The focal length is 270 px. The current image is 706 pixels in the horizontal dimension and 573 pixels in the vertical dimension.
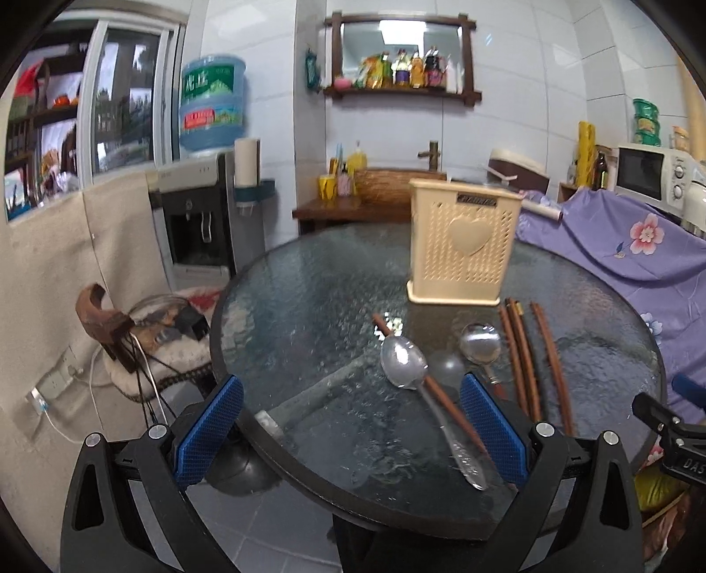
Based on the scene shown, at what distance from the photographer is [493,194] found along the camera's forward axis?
272 millimetres

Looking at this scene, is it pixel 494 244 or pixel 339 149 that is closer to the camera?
pixel 494 244

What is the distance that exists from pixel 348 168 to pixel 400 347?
1.188 m

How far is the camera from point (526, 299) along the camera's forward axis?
35.9cm

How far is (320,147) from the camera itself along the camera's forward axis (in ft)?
3.815

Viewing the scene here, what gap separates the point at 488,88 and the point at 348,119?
0.755 m

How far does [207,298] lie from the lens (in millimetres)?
581

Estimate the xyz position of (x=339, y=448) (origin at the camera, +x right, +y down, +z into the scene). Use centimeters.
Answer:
(-0.9, 11.0, 17.4)

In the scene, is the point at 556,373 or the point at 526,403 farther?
the point at 556,373

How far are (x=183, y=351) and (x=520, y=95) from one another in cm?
169.7

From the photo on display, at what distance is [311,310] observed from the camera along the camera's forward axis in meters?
0.346

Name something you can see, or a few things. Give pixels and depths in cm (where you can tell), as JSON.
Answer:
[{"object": "steel spoon", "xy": [403, 363], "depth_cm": 22.4}, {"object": "round glass table", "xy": [309, 282]}, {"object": "cream holder", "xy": [461, 247], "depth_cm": 30.9}]

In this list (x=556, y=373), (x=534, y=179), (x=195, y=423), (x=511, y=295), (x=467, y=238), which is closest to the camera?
(x=195, y=423)

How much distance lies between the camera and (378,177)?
35.55 inches

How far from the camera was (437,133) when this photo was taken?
1115 mm

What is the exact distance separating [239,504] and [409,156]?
1.584 m

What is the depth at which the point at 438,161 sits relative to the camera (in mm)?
1180

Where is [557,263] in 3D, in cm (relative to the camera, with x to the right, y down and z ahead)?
(49.0, -8.0, 50.9)
